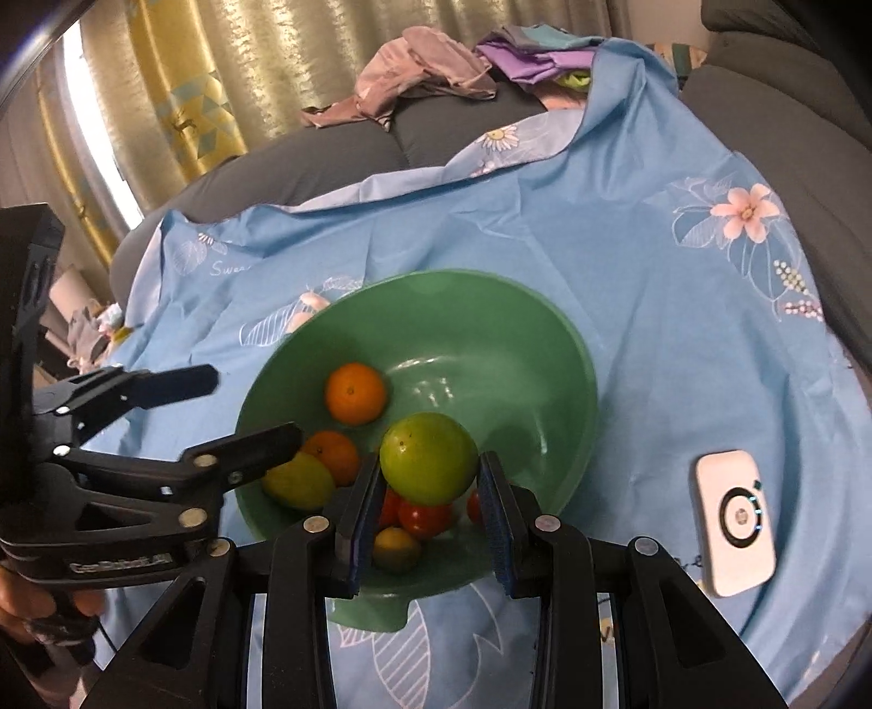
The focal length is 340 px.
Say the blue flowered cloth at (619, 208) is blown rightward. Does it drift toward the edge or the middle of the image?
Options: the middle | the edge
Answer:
the edge
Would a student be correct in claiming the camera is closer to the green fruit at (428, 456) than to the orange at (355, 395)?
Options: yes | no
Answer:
yes
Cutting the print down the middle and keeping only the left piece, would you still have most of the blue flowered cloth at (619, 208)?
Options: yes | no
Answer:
no
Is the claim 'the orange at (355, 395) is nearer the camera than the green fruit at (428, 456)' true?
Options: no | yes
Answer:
no
